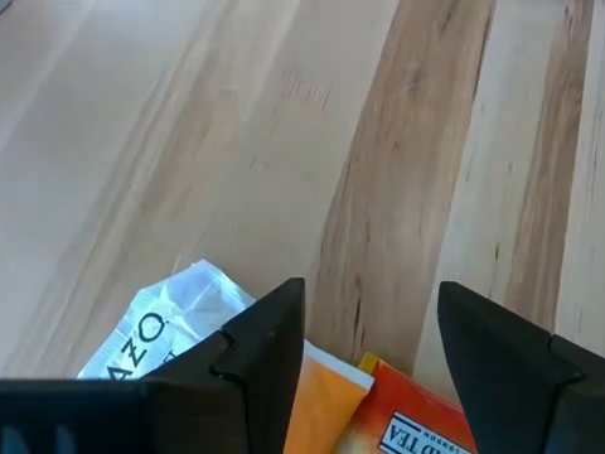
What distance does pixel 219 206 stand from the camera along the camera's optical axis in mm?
157

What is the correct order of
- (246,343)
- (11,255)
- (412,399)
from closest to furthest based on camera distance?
(246,343)
(412,399)
(11,255)

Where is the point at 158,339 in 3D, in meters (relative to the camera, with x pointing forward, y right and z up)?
(0.135, -0.046, -0.036)

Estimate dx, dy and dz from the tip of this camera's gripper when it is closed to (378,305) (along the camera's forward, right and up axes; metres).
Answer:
(0.032, 0.006, -0.007)

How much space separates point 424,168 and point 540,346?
0.100 m

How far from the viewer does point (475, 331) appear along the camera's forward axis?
8.1 cm

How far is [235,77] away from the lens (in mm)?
177

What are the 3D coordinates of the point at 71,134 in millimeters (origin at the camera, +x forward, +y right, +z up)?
(174, -93, 37)

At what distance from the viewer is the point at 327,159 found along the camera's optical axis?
0.160 meters

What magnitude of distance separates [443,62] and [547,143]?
0.056m

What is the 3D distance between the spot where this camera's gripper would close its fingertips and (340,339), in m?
0.035

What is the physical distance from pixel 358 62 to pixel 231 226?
0.089m

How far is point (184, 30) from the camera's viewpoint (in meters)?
0.188

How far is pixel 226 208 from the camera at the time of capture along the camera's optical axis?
0.157 metres

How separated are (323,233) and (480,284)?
5.9 cm

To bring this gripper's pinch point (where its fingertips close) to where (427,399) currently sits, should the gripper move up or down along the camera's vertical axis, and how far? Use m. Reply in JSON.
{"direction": "down", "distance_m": 0.034}

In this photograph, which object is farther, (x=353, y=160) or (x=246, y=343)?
(x=353, y=160)

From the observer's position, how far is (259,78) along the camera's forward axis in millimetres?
176

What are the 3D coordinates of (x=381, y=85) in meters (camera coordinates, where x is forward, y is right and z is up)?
(0.170, 0.033, 0.060)

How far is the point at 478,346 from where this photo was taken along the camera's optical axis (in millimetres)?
80

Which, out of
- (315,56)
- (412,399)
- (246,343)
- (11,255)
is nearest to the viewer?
(246,343)

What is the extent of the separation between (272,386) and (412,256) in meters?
0.087

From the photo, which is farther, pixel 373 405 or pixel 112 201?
pixel 112 201

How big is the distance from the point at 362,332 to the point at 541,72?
13.5 centimetres

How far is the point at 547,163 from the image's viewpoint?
0.499 feet

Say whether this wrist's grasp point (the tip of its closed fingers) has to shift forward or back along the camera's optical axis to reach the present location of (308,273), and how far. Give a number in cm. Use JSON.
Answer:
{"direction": "forward", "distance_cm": 3.8}

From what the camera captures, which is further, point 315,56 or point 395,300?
point 315,56
